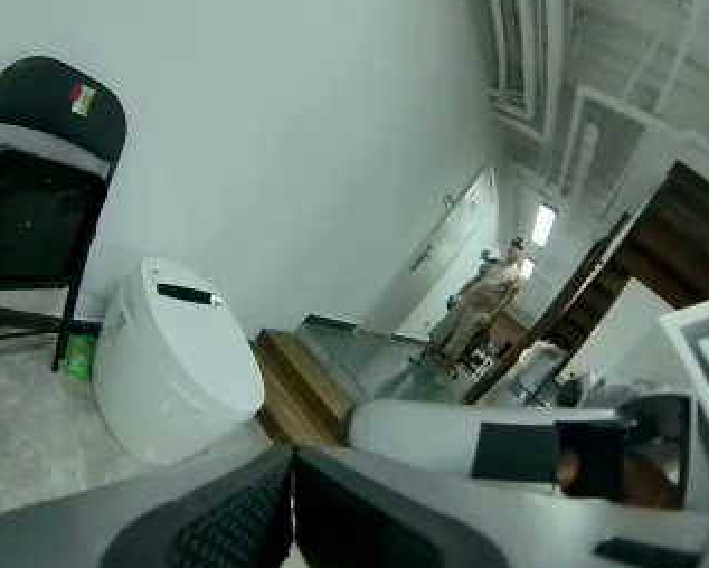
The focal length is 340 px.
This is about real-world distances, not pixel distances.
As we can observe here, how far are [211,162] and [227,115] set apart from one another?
0.193 m

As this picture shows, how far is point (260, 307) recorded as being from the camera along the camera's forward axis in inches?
79.27

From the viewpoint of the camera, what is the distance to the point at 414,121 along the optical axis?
1.970 m

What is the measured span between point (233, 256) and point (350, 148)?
0.827 m

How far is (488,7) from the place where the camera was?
69.95 inches

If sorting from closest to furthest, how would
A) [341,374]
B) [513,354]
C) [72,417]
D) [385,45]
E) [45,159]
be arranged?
1. [45,159]
2. [72,417]
3. [385,45]
4. [341,374]
5. [513,354]

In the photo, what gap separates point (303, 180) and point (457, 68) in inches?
51.28

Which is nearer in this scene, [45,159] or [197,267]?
[45,159]

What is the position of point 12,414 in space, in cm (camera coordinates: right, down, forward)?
(-103.2, 42.4, 68.1)

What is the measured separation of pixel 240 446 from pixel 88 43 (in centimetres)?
165.1

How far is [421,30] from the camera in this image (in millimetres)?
1528

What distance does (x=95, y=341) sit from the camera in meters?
1.206

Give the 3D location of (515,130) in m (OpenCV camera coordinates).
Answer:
(1.529, -1.397, 2.926)

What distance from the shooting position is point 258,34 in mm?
995

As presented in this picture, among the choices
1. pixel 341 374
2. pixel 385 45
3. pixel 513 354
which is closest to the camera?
pixel 385 45

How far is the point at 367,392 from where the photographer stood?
7.551 ft

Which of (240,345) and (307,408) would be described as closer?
(240,345)

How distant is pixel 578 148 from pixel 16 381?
3.580m

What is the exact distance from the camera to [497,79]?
2.375 m

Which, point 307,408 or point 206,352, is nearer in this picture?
point 206,352

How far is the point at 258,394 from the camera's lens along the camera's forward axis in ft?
3.422

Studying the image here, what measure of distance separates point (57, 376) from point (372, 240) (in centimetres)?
208.3

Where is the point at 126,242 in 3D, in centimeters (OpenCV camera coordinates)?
(-86.9, -16.1, 110.5)
